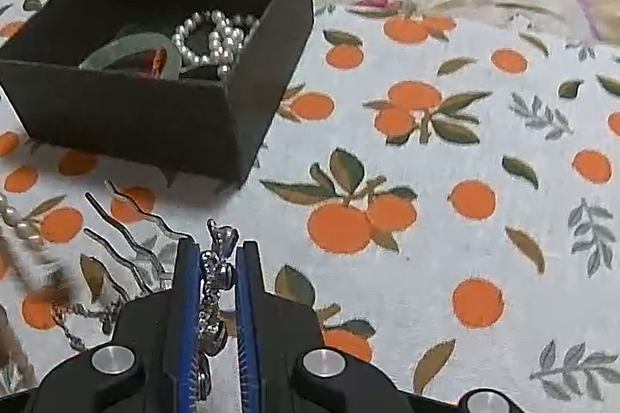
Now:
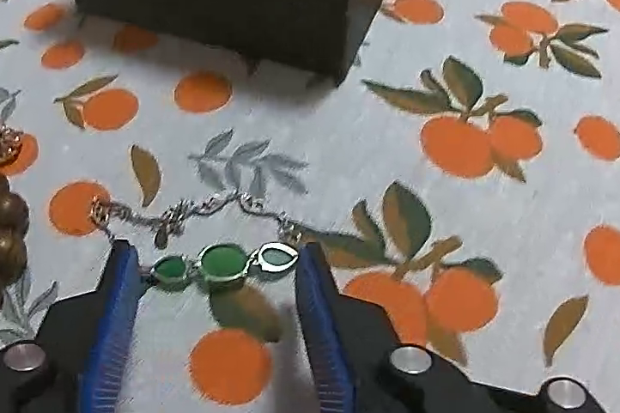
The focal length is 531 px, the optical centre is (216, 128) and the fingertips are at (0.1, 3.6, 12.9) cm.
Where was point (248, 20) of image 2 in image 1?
[163, 142]
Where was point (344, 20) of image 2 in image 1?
[233, 140]
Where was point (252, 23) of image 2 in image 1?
[166, 144]
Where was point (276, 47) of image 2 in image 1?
[187, 162]
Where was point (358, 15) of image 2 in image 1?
[253, 123]
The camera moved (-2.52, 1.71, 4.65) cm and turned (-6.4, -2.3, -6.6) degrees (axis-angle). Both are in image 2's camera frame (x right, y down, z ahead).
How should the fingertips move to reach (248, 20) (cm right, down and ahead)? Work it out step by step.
In image 1: (163, 142)
Lens distortion: small
Without the rotation = (163, 142) rotated by (6.4, 2.3, 6.6) degrees = (186, 78)
Shift in x = 186 - 248 = -62 px
Pixels from centre = 186 - 216 = -30 px
Depth = (focal length * move right - pixels from centre * move ahead) / shift = (531 * (-2.52) - (-30) * 4.65) / (-62) = (-1338.12 - (-139.5)) / (-62) = -1198.62 / (-62) = 19.3 cm
Right of the camera = (x - centre x) * depth / focal length = (248 - 216) * 19.3 / 531 = 1.2 cm
Down from the camera = (y - centre y) * depth / focal length = (20 - 128) * 19.3 / 531 = -3.9 cm
Offset = (right, down, depth) - fingertips = (1.2, -3.9, 19.3) - (0.1, 3.6, 12.9) = (1.1, -7.5, 6.4) cm
Is that point where the fingertips would close? no
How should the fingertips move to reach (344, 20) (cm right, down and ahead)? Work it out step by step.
In image 1: (233, 140)
Lens distortion: small
Without the rotation = (233, 140) rotated by (6.4, 2.3, 6.6) degrees = (256, 84)
Shift in x = 256 - 344 = -88 px
Pixels from centre = 256 - 216 = 40 px
Depth = (focal length * move right - pixels from centre * move ahead) / shift = (531 * (-2.52) - 40 * 4.65) / (-88) = (-1338.12 - 186) / (-88) = -1524.12 / (-88) = 17.3 cm
Right of the camera ≈ 4.3 cm
Down from the camera ≈ -3.7 cm
Offset = (right, down, depth) - fingertips = (4.3, -3.7, 17.3) - (0.1, 3.6, 12.9) = (4.2, -7.3, 4.4) cm
Is that point where the fingertips would close? no
